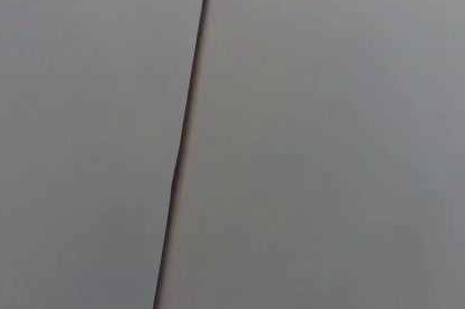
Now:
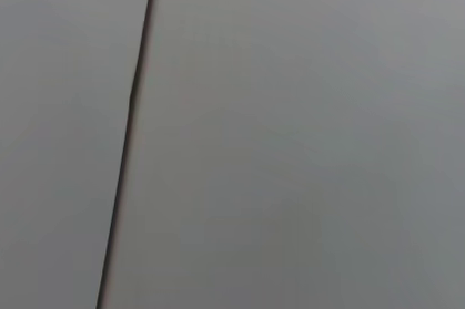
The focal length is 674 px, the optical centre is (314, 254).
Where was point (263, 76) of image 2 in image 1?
[294, 158]
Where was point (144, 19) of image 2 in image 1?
[185, 111]
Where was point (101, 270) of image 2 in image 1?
out of view
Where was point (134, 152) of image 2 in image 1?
[176, 234]
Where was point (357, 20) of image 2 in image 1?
[381, 101]
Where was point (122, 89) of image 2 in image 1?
[165, 176]
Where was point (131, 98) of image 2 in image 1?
[173, 183]
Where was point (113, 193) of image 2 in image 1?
[156, 273]
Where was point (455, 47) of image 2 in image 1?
out of view
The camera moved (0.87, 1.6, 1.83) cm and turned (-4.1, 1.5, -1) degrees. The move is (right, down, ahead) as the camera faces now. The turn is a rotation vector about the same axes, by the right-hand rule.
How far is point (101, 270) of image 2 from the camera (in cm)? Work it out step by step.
Same point in image 1: out of view, so can't triangulate
Estimated depth ≈ 38.6 cm
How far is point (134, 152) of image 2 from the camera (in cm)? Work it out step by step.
Same point in image 1: (176, 234)
Lens distortion: small
Without the rotation = (176, 234) rotated by (4.1, -1.5, 1) degrees = (158, 183)
Shift in y = 183 - 152 = 31 px
Pixels from centre = 183 - 254 = -71 px
Depth = (focal length · move down - pixels from centre · move ahead) / shift = (674 · 1.6 - (-71) · 1.83) / 31 = (1078.4 - (-129.93)) / 31 = 1208.33 / 31 = 39.0 cm
